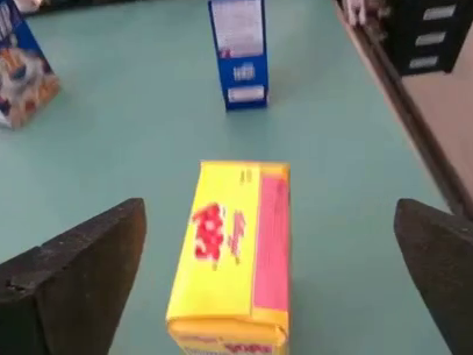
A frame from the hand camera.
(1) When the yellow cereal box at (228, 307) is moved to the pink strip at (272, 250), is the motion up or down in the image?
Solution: up
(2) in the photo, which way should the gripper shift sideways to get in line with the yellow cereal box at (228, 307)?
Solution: left
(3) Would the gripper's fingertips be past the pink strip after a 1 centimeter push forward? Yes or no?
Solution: no
